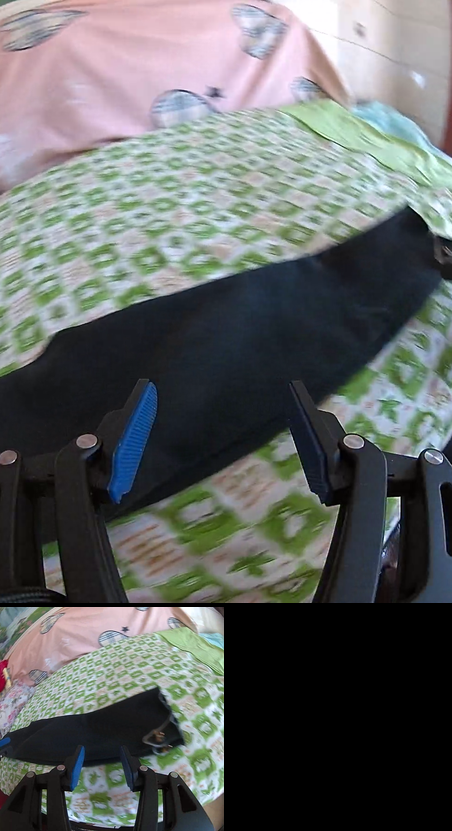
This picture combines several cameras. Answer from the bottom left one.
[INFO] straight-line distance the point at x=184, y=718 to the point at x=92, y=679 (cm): 35.7
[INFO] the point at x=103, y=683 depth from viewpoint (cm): 35.0
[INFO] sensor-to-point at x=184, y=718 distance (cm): 14.7
